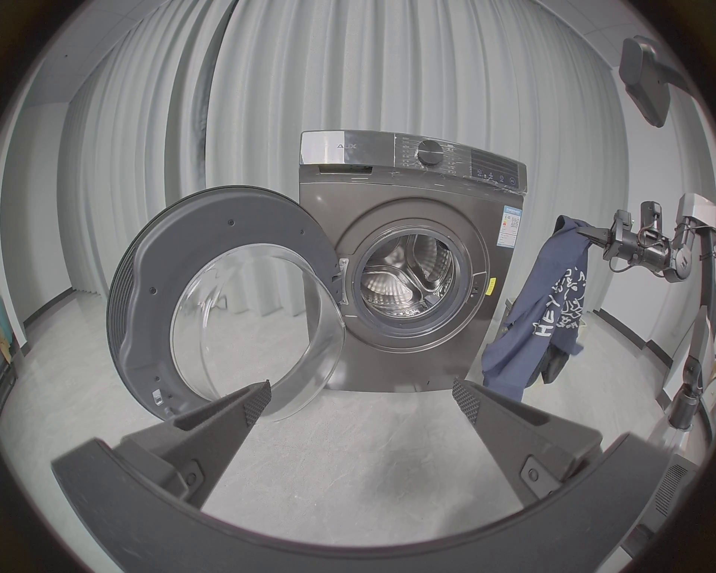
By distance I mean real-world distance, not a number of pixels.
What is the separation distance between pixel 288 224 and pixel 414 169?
301 millimetres

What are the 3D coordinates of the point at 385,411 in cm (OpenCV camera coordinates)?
(9.9, 46.1, 63.0)

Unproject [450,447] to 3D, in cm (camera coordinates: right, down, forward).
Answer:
(30.6, 53.5, 48.3)

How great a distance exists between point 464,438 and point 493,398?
2.377 feet

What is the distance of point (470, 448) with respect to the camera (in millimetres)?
466

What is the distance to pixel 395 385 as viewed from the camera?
0.67 m

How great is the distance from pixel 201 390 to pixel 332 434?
486 mm

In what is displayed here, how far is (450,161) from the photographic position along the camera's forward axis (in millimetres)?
376

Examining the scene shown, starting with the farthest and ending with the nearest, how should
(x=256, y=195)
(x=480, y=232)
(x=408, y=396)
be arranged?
(x=408, y=396) → (x=480, y=232) → (x=256, y=195)

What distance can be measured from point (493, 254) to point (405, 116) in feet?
2.52

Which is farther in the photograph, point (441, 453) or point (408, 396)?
point (408, 396)

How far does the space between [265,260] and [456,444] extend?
771mm

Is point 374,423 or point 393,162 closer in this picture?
point 393,162

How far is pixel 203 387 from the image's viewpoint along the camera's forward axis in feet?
0.71

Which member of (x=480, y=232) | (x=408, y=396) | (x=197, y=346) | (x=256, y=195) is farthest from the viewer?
(x=408, y=396)

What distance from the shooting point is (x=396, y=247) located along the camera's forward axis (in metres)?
0.76

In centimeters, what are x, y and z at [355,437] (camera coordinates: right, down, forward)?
(-0.6, 49.6, 53.5)

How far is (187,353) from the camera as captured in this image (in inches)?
7.79

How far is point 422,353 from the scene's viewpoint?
1.979ft

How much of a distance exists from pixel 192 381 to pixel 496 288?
731 millimetres

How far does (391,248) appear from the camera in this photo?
75.6cm

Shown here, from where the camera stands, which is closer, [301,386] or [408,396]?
[301,386]

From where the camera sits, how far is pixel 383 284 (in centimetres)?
83.3
